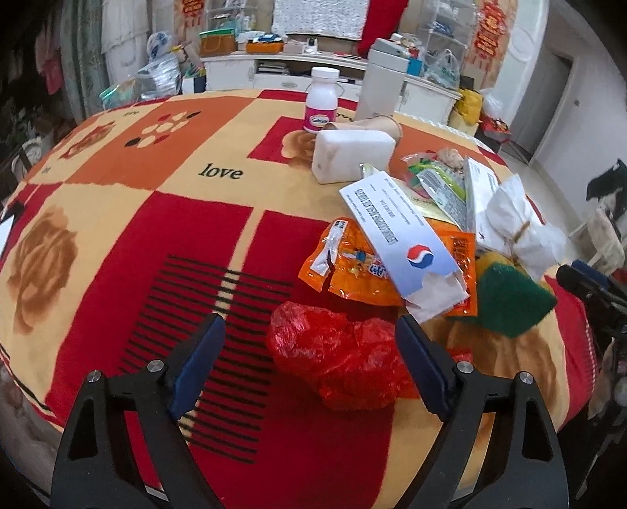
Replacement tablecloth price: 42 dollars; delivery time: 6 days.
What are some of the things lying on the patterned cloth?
There is a crumpled red plastic bag, orange wrappers, a green and yellow sponge, a white carton with a round red, white and blue logo, and a white bottle.

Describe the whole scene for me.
A table covered with a red, orange and cream patterned cloth has wrappers, packaging and a few household items gathered toward its right side. Two dark gripper fingers reach in from the bottom, and behind the table are a white cabinet with clutter on top and red decorations on the wall.

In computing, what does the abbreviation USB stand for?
Universal Serial Bus

How far does the white foam block at (353, 155) sit from the tall white container at (382, 86)?
0.181 m.

Is the white Pepsi carton at (400, 243) nearer the camera than the table at (118, 235) is?
Yes.

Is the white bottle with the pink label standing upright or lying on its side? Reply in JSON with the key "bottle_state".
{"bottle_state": "upright"}

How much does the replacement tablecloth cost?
The replacement tablecloth costs 42 dollars.

Which sits in front relative to the camera, the tall white container at (382, 86) or the point at (425, 267)?
The point at (425, 267).

